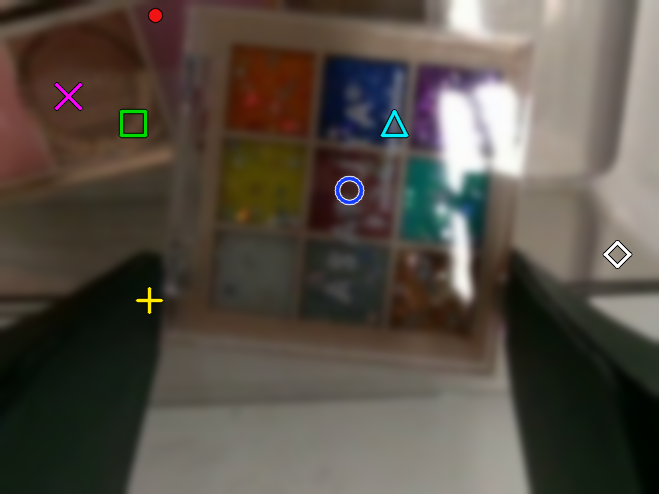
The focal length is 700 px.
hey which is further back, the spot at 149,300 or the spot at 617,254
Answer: the spot at 617,254
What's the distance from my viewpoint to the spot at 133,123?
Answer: 17.7 cm
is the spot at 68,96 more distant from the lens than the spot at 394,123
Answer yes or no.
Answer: yes
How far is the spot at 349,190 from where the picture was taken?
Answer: 13.8 cm
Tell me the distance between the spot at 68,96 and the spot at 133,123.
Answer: 1.7 cm
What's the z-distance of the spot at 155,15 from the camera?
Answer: 16.6 cm
